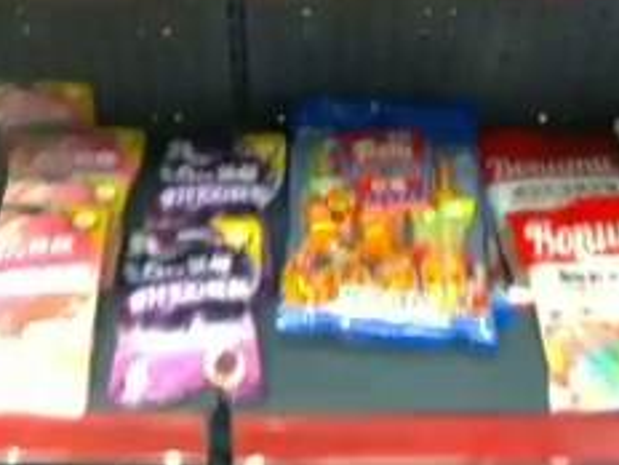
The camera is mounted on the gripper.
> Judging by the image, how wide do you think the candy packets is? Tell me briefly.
Close to 157 mm.
